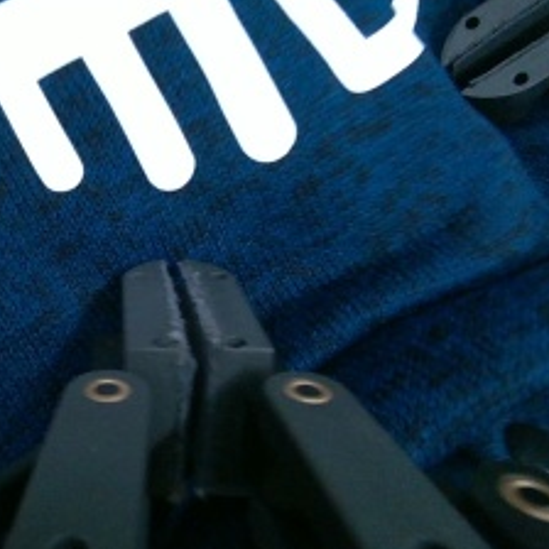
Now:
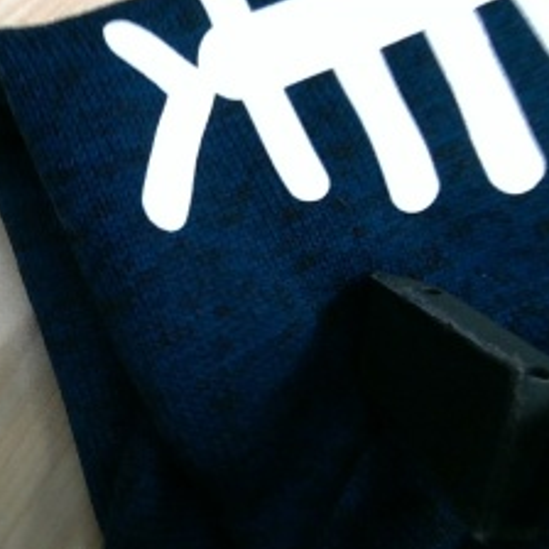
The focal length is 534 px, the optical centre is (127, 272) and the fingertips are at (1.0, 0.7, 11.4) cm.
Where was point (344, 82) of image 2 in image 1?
[92, 68]
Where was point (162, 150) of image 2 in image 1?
out of view
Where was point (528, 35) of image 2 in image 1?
[271, 5]
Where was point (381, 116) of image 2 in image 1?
[131, 98]
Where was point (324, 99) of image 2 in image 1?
[75, 87]
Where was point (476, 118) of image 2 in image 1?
[225, 91]
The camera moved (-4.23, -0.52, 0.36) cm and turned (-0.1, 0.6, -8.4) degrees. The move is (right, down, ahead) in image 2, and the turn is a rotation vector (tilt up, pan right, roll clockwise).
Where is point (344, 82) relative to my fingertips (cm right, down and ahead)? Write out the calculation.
Same point in image 1: (92, 68)
Lens distortion: small
Without the rotation = (92, 68) rotated by (0.1, -0.6, 8.4) degrees = (117, 64)
Shift in x = 117 - 344 = -227 px
Pixels from centre = 117 - 127 = -10 px
Depth = (focal length × move right - pixels from centre × move ahead) / shift = (534 × (-4.23) - (-10) × 0.36) / (-227) = (-2258.82 - (-3.6)) / (-227) = -2255.22 / (-227) = 9.9 cm
Right of the camera = (x - centre x) × depth / focal length = (344 - 127) × 9.9 / 534 = 4.0 cm
Down from the camera = (y - centre y) × depth / focal length = (82 - 272) × 9.9 / 534 = -3.5 cm
From the fingertips = (right, down, depth) - fingertips = (4.0, -3.5, 9.9) - (1.0, 0.7, 11.4) = (3.0, -4.2, -1.5) cm
Between the fingers? no
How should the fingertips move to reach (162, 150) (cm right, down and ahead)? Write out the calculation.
Same point in image 1: out of view, so can't triangulate
Estimated depth ≈ 9.4 cm
Right of the camera = (x - centre x) × depth / focal length = (162 - 127) × 9.4 / 534 = 0.6 cm
Down from the camera = (y - centre y) × depth / focal length = (150 - 272) × 9.4 / 534 = -2.1 cm
From the fingertips = (right, down, depth) - fingertips = (0.6, -2.1, 9.4) - (1.0, 0.7, 11.4) = (-0.4, -2.8, -2.0) cm
Between the fingers? no
